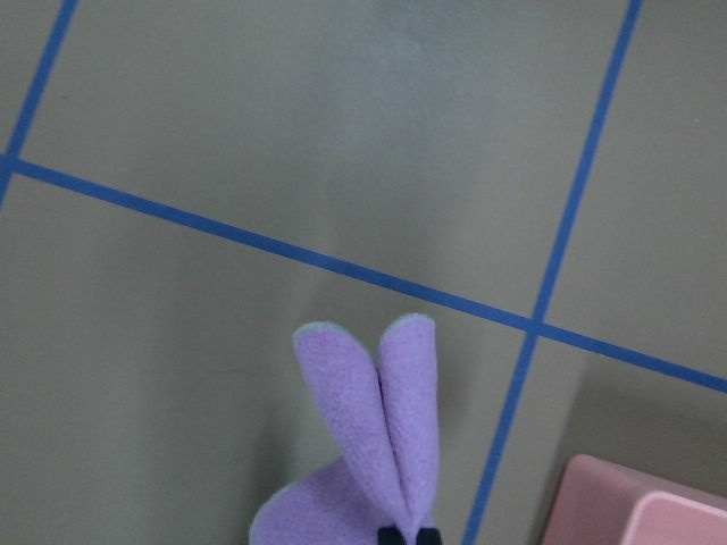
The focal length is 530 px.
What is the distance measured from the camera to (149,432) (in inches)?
14.67

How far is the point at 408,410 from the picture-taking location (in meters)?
0.20

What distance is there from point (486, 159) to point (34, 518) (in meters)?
0.41

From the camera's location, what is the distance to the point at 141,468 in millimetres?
372

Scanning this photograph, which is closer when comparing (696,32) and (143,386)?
(143,386)

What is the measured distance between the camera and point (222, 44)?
38.6 centimetres

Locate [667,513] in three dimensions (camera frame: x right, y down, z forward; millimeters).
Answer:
(228, 183, 394)

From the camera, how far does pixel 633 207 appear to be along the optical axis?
403mm

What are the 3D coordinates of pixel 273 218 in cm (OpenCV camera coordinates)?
(-6.7, -3.8, 38.4)

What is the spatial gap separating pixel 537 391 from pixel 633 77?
253 millimetres

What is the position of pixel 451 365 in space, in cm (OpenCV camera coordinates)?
(6.4, 7.0, 38.9)

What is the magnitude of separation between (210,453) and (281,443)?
0.165ft

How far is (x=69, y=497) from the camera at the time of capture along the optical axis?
367 mm

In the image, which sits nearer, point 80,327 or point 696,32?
point 80,327

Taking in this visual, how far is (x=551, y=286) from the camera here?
0.40 meters

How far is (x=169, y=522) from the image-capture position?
372 millimetres

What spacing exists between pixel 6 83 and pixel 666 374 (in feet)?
1.75

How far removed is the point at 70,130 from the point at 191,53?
0.335ft

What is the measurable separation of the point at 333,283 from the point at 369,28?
0.632 ft

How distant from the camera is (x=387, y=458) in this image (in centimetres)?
19.1

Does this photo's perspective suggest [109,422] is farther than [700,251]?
No
